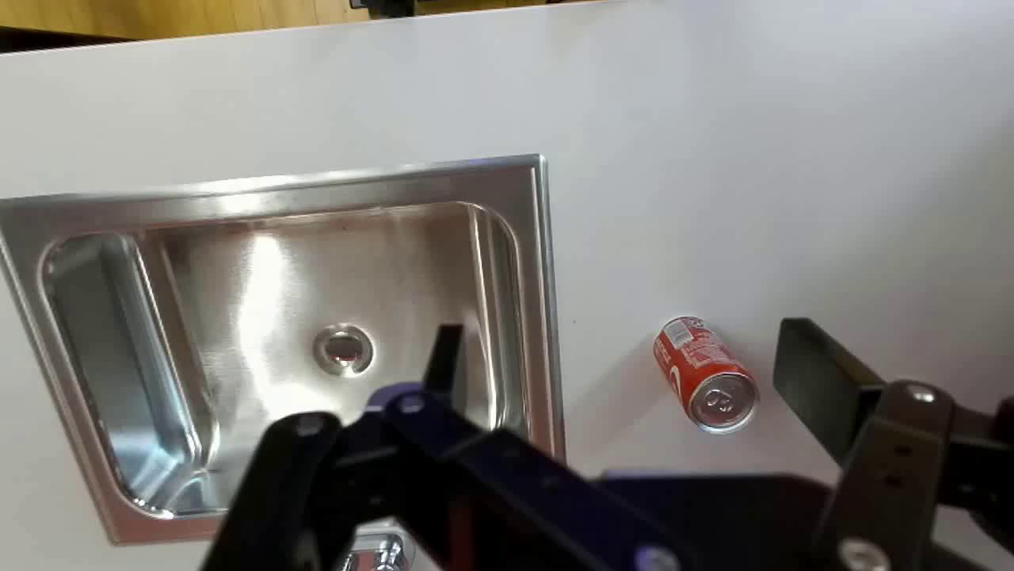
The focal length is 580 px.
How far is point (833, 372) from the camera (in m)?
0.132
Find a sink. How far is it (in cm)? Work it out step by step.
Position in the image: (534, 316)
Endpoints: (42, 374), (556, 331)
Size in the image = √((556 − 42)² + (374 − 331)²) = 516 px
Physical size ≈ 48.2 cm
Depth = focal length × physical size / size in the image = 580 × 48.2 / 516 = 54.2 cm
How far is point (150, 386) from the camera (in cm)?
62.6
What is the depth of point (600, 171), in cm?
48.6
